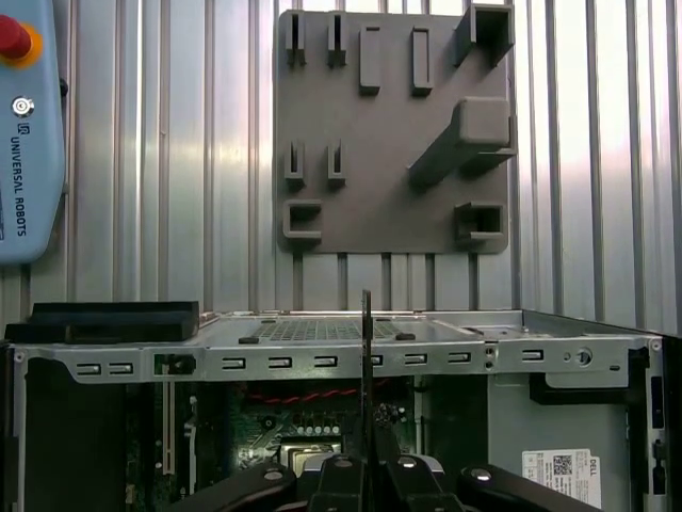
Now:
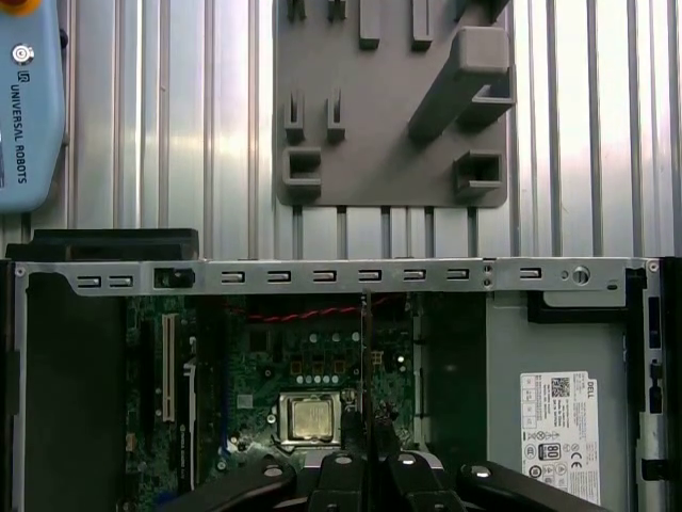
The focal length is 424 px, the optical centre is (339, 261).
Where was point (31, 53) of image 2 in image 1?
[31, 105]
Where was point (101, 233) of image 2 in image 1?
[101, 306]
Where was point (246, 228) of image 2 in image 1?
[246, 276]
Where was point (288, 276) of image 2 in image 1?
[289, 362]
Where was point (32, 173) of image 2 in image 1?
[32, 225]
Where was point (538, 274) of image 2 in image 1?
[540, 356]
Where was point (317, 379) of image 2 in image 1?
[317, 429]
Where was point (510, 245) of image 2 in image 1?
[512, 292]
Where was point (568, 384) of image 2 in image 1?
[570, 462]
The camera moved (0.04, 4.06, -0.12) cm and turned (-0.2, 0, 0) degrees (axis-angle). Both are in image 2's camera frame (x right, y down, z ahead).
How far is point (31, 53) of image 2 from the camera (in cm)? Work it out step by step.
Same point in image 1: (31, 105)
Lens distortion: small
With the camera's turn undone = (31, 105) rotated by (0.2, 0, 0) degrees = (31, 103)
Shift in y = 103 − 53 = 50 px
Pixels from centre = 103 − 261 = -158 px
Depth = (focal length × move down − pixels from centre × move ahead) / shift = (424 × 4.06 − (-158) × (-0.12)) / 50 = (1721.44 − 18.96) / 50 = 1702.48 / 50 = 34.0 cm
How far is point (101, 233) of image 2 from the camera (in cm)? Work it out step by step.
Same point in image 1: (101, 306)
Lens distortion: small
With the camera's turn undone = (101, 306) rotated by (0.2, 0, 0) degrees = (101, 305)
Shift in y = 305 − 233 = 72 px
Pixels from centre = 305 − 261 = 44 px
Depth = (focal length × move down − pixels from centre × move ahead) / shift = (424 × 4.06 − 44 × (-0.12)) / 72 = (1721.44 − (-5.28)) / 72 = 1726.72 / 72 = 24.0 cm
